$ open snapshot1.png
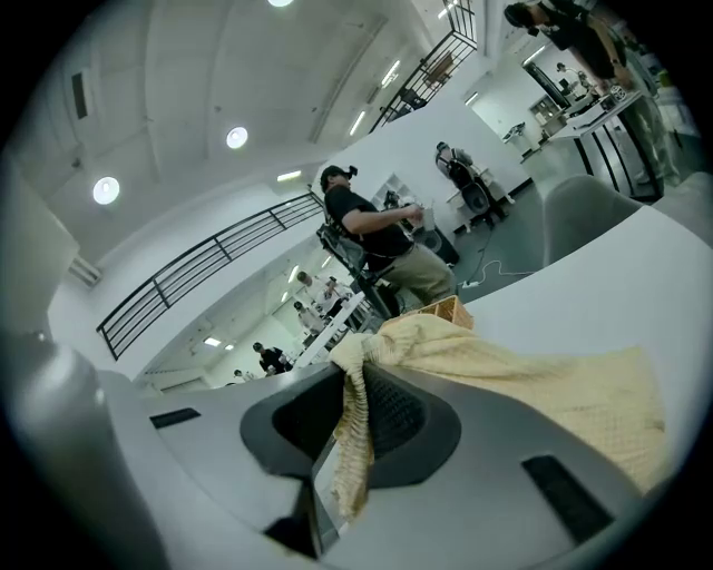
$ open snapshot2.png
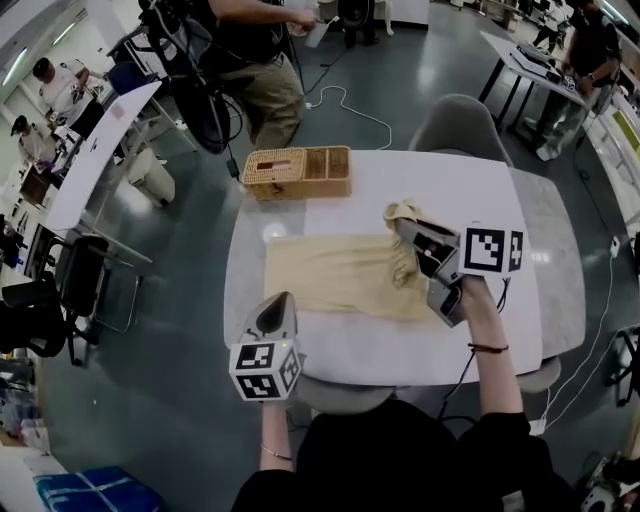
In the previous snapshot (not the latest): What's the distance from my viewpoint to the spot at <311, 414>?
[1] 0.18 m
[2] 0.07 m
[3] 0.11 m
2

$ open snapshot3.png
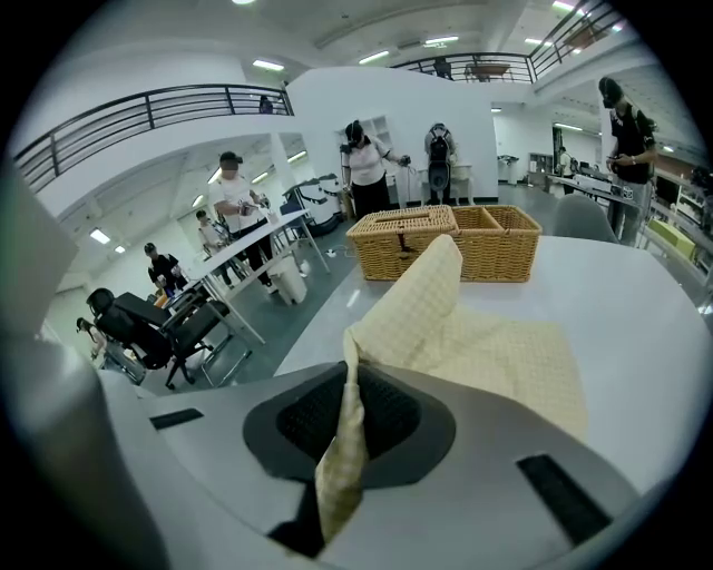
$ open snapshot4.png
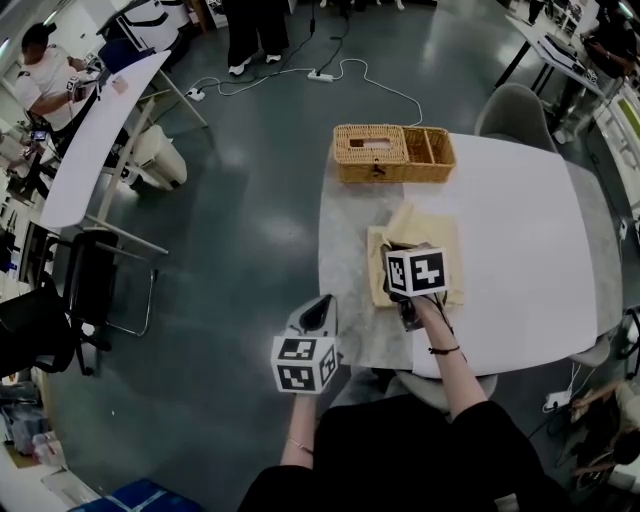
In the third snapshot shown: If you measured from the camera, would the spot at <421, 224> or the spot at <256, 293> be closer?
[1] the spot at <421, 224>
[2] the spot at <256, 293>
1

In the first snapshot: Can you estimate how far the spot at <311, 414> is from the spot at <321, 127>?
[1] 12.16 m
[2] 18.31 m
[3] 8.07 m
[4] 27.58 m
3

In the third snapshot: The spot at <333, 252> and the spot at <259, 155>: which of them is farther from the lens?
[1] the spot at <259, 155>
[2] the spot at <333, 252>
1

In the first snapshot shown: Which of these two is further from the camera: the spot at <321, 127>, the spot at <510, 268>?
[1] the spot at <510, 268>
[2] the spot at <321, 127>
2

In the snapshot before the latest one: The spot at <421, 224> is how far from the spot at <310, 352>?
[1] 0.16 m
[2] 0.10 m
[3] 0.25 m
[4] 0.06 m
3

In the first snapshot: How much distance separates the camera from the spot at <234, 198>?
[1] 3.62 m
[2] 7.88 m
1

